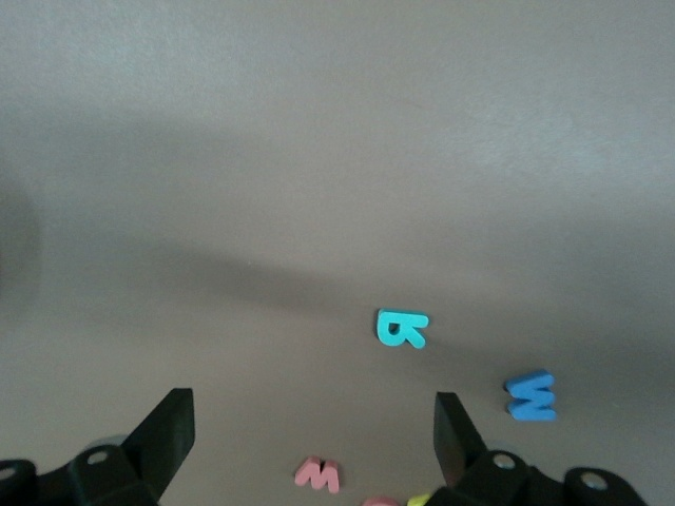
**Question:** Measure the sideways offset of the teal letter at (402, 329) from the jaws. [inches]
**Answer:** right 2.1

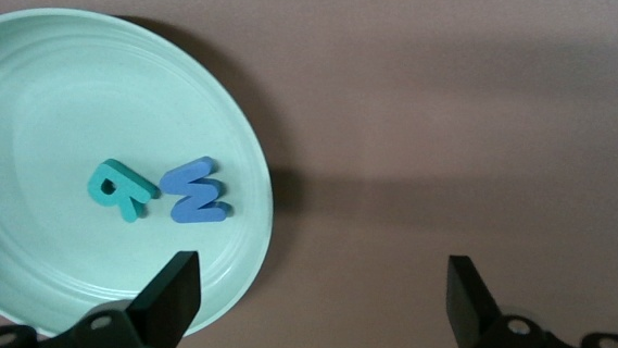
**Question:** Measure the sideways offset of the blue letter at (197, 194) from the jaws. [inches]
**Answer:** left 3.0

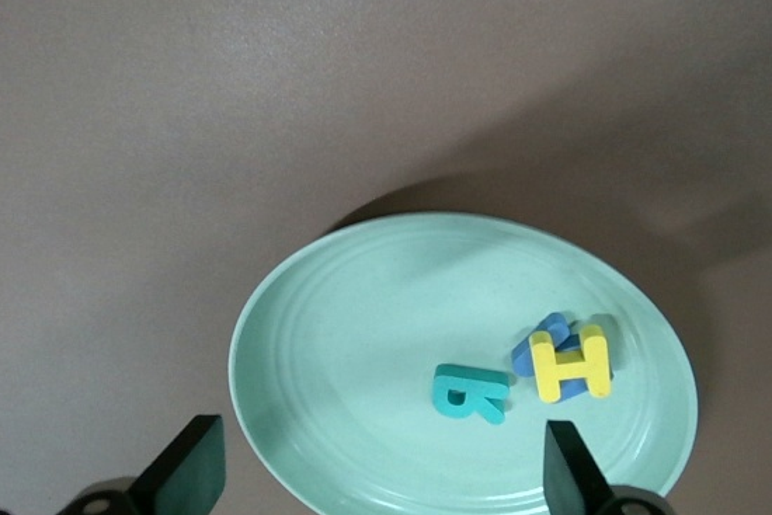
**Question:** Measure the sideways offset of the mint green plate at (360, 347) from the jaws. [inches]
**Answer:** left 0.7

